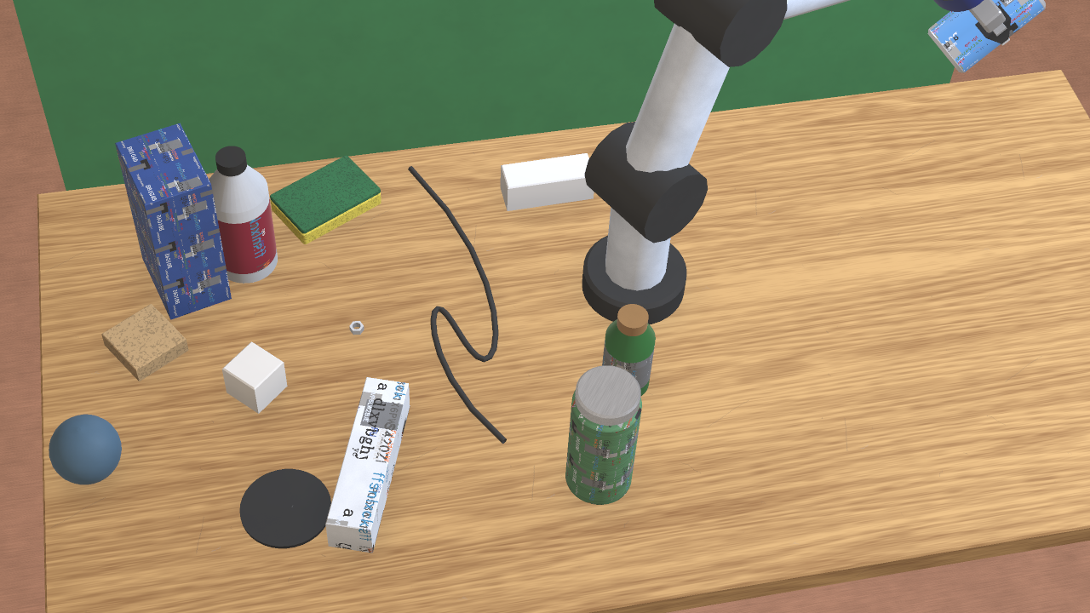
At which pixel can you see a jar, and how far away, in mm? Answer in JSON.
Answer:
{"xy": [603, 434], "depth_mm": 1473}

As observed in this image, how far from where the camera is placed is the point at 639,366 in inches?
63.31

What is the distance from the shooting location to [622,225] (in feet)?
5.345

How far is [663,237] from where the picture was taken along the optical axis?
1614mm

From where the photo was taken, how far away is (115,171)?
2135 mm

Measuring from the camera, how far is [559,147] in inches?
73.65

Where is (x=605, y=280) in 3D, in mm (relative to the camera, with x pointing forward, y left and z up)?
(1703, -63, 27)

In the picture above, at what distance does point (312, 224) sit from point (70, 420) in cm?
35.1

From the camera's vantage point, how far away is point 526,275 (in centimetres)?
174.9

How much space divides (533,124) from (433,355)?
2.081 feet

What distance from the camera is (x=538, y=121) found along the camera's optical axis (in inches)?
87.59

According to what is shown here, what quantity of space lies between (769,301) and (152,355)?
644 millimetres

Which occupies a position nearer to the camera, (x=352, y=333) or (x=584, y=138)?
(x=352, y=333)

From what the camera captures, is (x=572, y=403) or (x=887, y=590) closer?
(x=572, y=403)

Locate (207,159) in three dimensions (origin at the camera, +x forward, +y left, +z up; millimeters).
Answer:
(2153, 445, 194)

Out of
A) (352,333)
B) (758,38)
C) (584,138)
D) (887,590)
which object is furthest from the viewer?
(887,590)

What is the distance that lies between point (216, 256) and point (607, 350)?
0.408m

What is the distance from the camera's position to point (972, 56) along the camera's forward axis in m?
1.881
